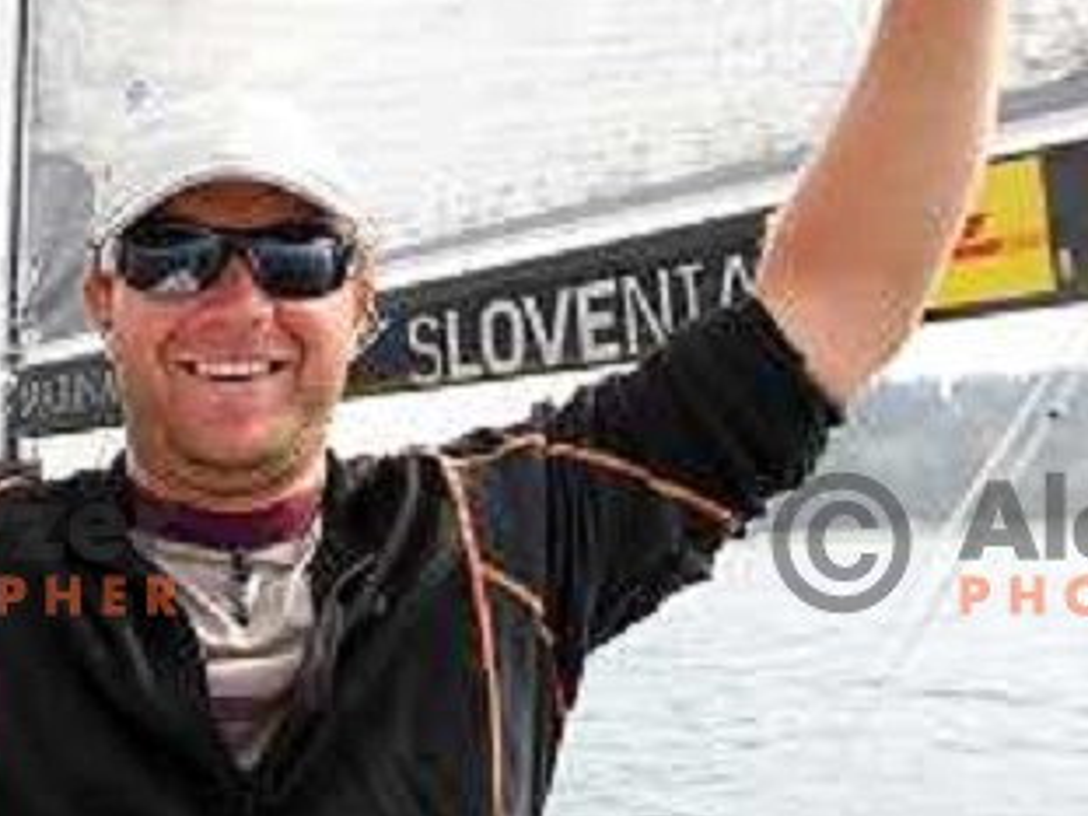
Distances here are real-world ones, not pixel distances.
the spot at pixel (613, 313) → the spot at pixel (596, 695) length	1 ft
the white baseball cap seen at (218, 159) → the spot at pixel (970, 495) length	2 ft
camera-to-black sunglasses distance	7 ft
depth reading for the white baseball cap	7 ft
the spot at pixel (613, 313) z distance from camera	8 ft
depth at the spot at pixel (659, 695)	8 ft
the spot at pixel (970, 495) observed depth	8 ft
